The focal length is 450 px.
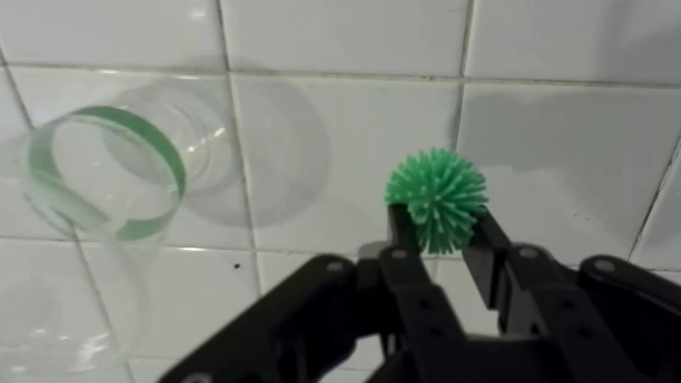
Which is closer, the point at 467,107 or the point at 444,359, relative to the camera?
the point at 444,359

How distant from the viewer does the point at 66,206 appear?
262mm

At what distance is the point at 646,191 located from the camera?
235mm

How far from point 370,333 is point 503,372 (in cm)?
4.6

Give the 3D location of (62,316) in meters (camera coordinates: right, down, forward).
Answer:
(-0.199, 0.090, 0.333)

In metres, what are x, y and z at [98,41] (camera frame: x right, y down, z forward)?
(-0.115, -0.072, 0.219)

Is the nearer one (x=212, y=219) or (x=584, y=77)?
(x=584, y=77)

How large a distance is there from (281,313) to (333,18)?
14.6 centimetres

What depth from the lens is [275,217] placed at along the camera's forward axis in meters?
0.267

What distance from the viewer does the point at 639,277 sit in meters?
0.112

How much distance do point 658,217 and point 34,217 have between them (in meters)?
0.364

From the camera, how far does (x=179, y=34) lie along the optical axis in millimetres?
213

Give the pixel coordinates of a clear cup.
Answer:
(148,129)

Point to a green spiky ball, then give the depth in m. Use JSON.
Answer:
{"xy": [437, 192], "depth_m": 0.163}

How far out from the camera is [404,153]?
23.6 centimetres

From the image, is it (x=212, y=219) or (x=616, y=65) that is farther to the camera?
(x=212, y=219)

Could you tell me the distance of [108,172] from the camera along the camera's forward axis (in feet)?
0.852

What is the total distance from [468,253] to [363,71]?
0.101 m

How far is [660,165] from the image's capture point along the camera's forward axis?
226mm
